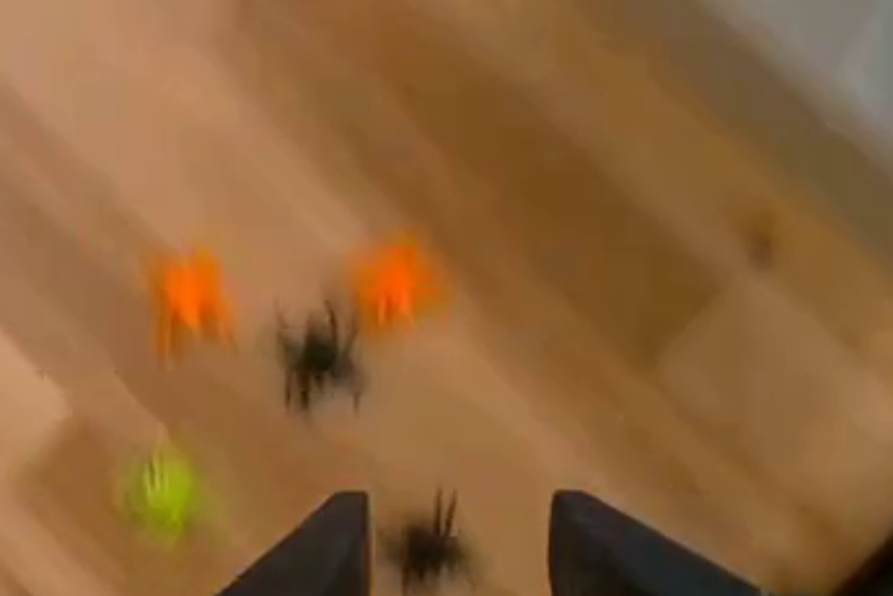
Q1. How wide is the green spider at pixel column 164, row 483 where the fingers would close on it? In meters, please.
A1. 0.024 metres

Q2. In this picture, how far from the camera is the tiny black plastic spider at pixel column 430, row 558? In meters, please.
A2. 0.254 metres

